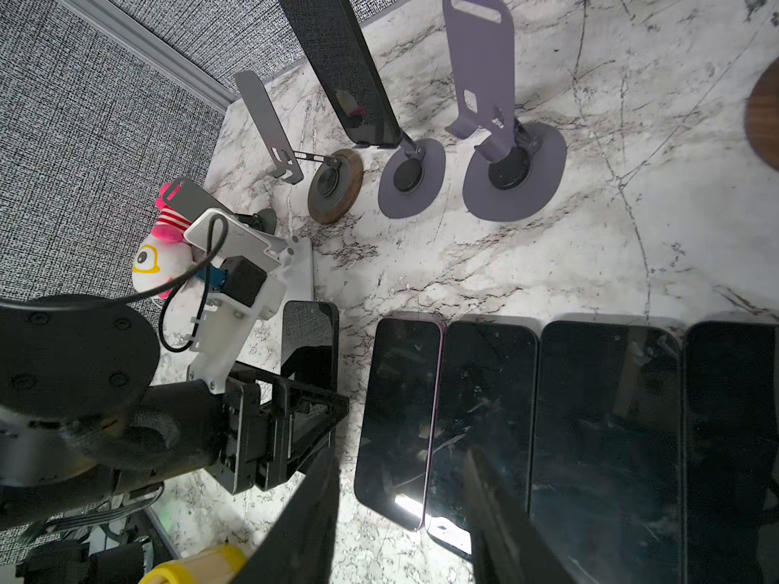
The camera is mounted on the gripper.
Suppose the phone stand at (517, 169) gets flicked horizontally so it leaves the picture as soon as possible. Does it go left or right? Right
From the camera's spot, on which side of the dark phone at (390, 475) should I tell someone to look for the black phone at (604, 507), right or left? Right
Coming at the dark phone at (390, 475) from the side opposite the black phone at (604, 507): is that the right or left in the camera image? Left
